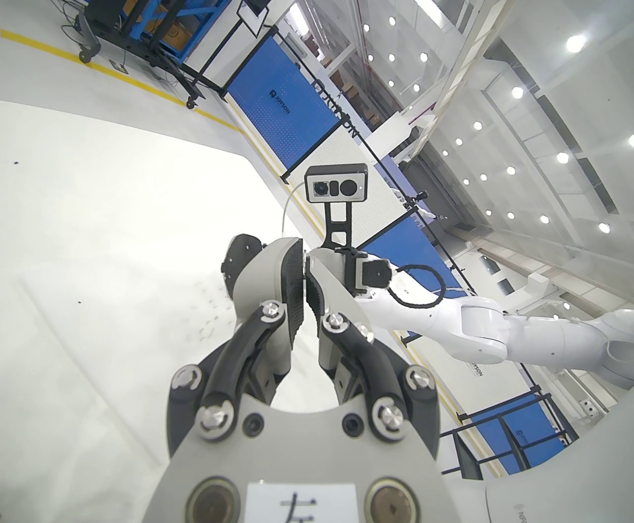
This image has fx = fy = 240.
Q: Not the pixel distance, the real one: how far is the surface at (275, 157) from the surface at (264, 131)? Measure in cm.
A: 35.1 cm
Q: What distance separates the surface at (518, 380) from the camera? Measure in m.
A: 3.299 m
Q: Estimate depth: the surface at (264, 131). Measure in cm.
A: 308.9 cm
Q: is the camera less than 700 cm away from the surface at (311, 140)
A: yep
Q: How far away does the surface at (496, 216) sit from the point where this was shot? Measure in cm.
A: 657.9 cm
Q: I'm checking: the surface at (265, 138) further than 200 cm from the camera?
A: yep
